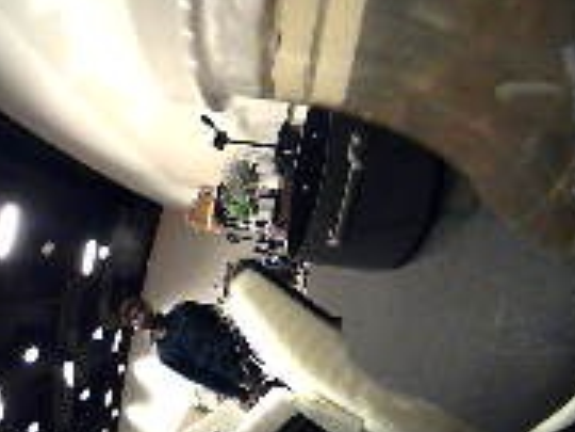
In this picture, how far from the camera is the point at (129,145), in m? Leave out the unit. 1.851
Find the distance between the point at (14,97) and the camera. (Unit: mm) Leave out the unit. 1077
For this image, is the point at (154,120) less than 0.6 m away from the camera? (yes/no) No.
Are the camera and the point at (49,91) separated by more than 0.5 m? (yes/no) Yes.
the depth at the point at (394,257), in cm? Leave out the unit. 30.2
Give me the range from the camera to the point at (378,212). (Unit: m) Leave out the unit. 0.257
